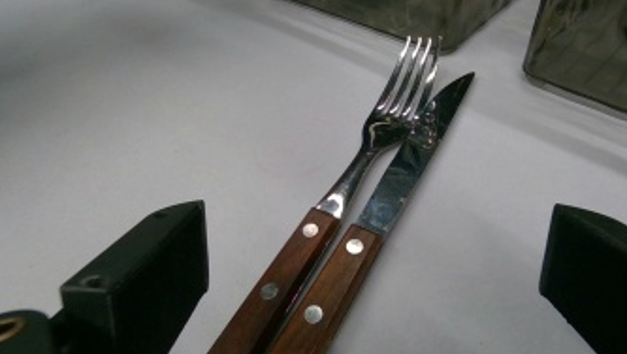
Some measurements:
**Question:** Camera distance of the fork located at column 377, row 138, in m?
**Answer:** 0.182 m

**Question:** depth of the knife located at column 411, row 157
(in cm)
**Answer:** 16.9 cm

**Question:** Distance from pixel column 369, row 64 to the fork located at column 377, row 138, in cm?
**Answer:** 6.0 cm

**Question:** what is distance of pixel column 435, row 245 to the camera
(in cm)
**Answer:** 14.6 cm

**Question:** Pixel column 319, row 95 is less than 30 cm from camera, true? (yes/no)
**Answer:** Yes

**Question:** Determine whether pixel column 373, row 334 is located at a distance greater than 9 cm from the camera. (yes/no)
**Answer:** Yes

